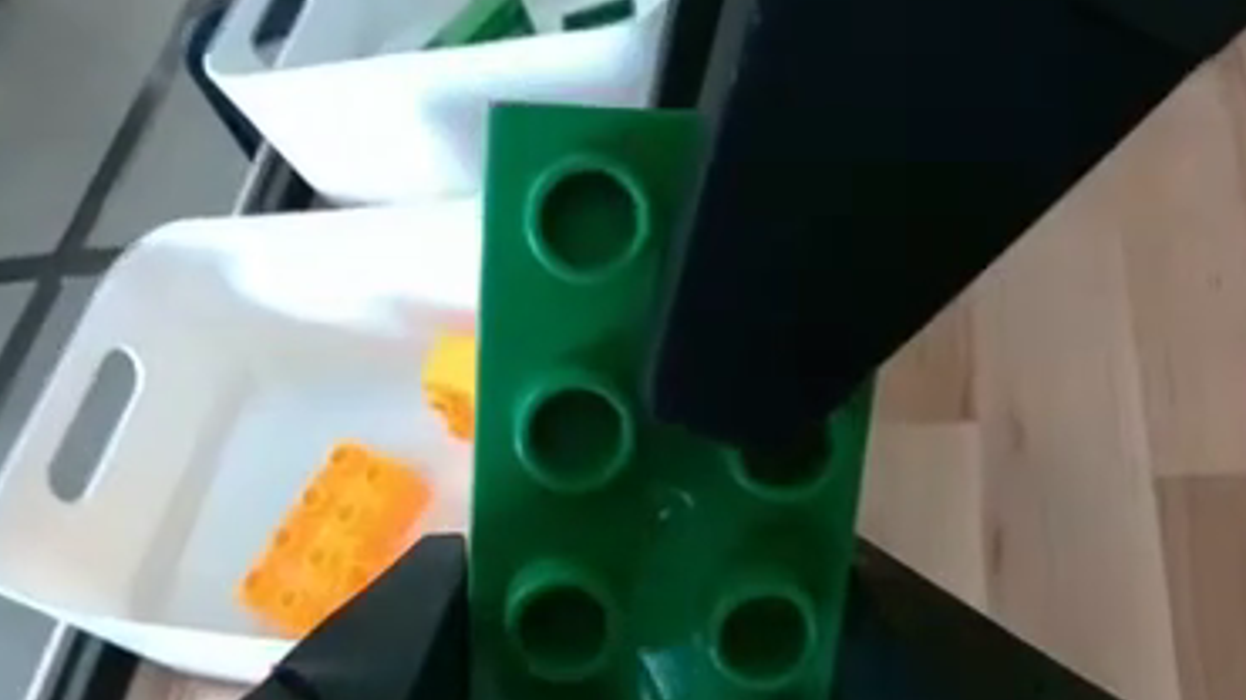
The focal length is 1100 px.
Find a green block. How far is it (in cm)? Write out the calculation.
Position in the image: (658, 543)
Opposite edges: (476, 473), (856, 488)
Span in the image = √((856 − 476)² + (488 − 473)²) = 380 px
Real span ≈ 3.0 cm
Depth = focal length × real span / span in the image = 1100 × 3.0 / 380 = 8.7 cm
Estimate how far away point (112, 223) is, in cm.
235.5
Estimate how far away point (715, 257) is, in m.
0.073
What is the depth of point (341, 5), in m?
0.495
